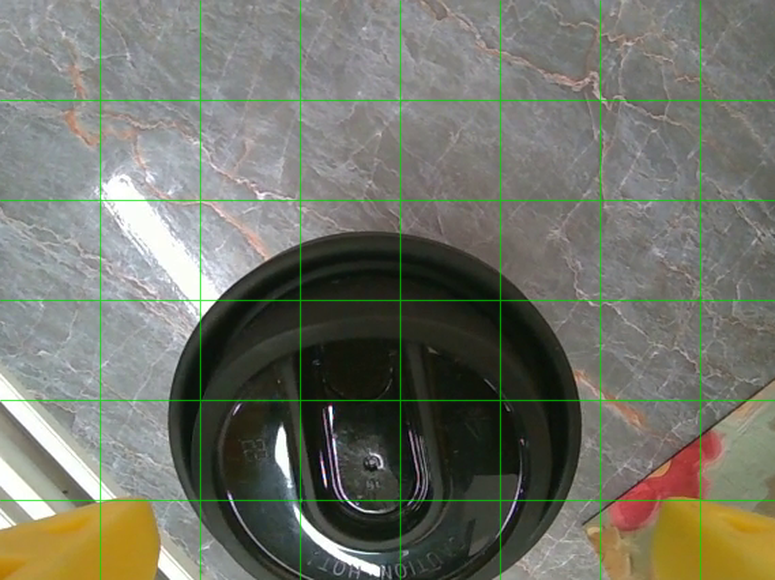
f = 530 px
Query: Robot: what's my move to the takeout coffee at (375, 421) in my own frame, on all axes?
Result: Left: 0.6 centimetres, up: 0.7 centimetres and forward: 2.0 centimetres
